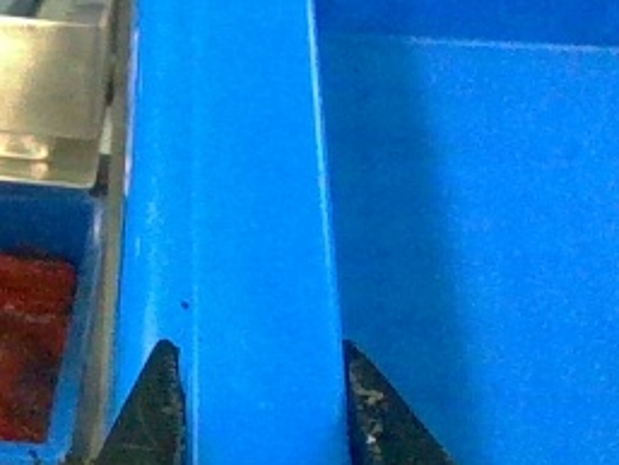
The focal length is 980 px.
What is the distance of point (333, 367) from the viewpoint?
0.088 metres

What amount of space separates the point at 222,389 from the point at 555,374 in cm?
20.2

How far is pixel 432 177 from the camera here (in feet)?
0.965

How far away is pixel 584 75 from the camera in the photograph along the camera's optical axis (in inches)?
12.63

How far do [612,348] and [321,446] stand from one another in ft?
0.697

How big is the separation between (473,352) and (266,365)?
0.191 meters

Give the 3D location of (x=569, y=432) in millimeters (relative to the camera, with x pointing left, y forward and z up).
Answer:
(-65, 265, -51)

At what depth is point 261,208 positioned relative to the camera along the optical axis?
95mm

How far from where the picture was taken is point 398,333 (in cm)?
26.9

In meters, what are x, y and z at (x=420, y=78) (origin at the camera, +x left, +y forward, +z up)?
(-0.034, 0.310, 0.049)

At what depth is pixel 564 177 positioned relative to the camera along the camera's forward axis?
0.303m

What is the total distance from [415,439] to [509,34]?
257 mm

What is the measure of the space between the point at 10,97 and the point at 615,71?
0.322 metres

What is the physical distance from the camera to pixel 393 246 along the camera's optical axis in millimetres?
282

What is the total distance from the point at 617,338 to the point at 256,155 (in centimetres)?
20.7

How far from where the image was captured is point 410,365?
26.4 cm

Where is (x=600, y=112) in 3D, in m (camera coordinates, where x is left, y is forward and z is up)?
(-0.089, 0.315, 0.038)

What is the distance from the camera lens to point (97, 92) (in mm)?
522
